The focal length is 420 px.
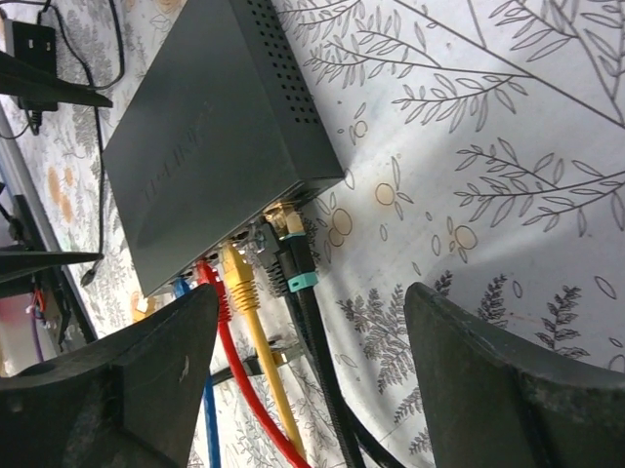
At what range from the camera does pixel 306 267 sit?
0.17 metres

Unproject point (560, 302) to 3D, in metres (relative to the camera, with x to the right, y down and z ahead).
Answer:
(0.071, 0.020, 0.120)

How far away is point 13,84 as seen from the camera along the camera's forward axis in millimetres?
224

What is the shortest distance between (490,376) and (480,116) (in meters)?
0.08

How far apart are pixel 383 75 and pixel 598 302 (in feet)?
0.32

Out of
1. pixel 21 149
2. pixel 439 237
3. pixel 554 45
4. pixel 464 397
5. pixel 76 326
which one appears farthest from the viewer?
pixel 21 149

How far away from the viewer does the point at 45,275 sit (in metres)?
0.49

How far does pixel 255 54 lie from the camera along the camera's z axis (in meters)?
0.16

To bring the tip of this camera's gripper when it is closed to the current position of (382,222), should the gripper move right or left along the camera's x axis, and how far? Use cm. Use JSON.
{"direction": "right", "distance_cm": 2.7}

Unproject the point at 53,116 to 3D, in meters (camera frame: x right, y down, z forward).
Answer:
(-0.256, -0.116, 0.415)

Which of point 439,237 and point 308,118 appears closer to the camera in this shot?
point 439,237

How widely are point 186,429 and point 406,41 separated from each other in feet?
0.45

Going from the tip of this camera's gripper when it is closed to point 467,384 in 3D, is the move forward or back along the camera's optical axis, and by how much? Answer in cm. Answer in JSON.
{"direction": "back", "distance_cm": 6.4}

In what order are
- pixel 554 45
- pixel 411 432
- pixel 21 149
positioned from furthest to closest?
pixel 21 149 → pixel 411 432 → pixel 554 45

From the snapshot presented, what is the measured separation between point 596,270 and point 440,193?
0.05 meters

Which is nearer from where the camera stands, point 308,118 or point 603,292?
point 603,292

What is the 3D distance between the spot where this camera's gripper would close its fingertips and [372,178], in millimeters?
48

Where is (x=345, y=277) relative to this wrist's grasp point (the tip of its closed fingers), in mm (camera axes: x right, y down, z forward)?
(14, -2, 27)

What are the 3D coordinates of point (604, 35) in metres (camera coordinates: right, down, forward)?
(0.072, -0.049, 0.104)

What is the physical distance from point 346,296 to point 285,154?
6.5 cm

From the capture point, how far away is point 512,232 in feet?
0.41

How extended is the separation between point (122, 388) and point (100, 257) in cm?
20.7

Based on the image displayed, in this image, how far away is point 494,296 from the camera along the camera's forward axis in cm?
13.3

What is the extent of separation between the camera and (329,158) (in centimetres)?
16.5

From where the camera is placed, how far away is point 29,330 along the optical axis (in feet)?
2.18

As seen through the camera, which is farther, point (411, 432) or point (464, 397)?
point (411, 432)

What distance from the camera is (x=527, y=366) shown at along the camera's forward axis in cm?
7.3
